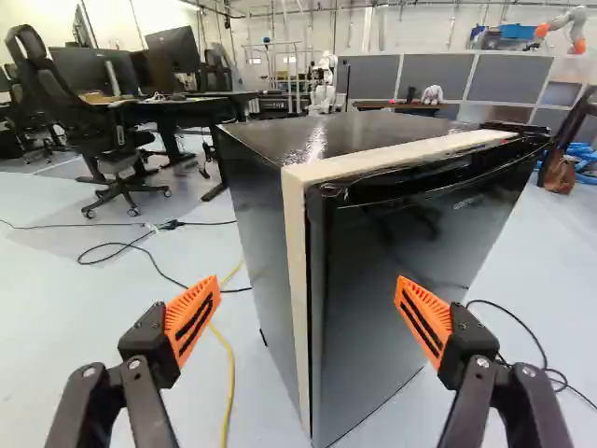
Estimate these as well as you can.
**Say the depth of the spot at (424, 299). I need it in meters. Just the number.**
0.14

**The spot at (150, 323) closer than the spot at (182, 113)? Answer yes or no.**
yes

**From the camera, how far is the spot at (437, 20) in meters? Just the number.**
5.31

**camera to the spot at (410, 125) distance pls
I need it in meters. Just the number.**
0.43

